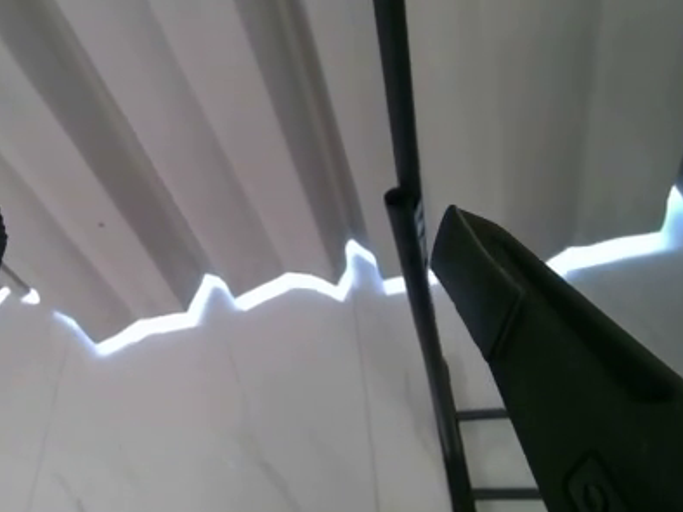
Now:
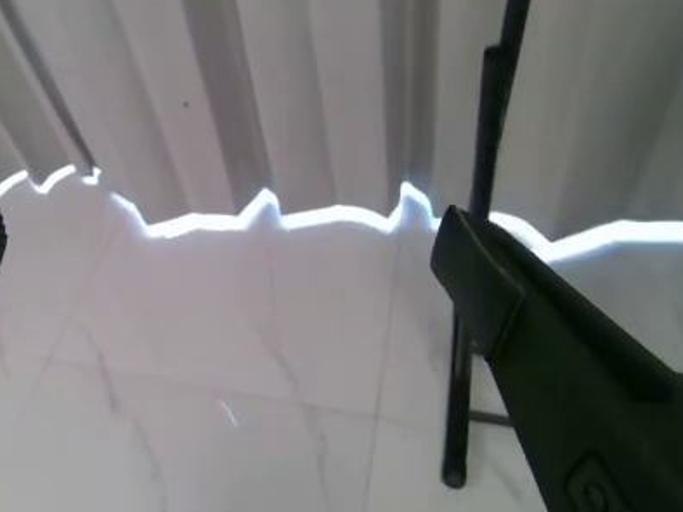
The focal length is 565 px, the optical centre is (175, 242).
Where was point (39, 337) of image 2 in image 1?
[10, 493]
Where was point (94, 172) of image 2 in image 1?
[30, 291]
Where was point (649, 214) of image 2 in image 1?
[594, 236]
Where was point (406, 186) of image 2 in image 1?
[351, 245]
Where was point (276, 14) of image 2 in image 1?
[168, 128]
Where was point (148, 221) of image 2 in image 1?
[95, 339]
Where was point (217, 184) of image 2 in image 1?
[157, 289]
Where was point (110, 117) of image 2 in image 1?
[27, 251]
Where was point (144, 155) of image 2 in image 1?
[74, 278]
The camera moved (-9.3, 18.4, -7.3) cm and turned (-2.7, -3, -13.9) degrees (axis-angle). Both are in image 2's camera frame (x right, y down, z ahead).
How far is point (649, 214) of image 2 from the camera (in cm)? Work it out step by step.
Same point in image 1: (594, 236)
Lens distortion: too large to triangulate
Estimated depth ≈ 108.2 cm
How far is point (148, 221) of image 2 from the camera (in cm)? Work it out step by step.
Same point in image 1: (95, 339)
Lens distortion: small
Without the rotation = (95, 339) rotated by (2.7, 3, 13.9) degrees = (108, 293)
Shift in y = 293 − 221 = 72 px
Pixels from centre = 293 − 242 = 51 px
Depth = (focal length × move down − pixels from centre × move ahead) / shift = (565 × 18.4 − 51 × (-7.3)) / 72 = (10396 − (-372.3)) / 72 = 10768.3 / 72 = 149.6 cm
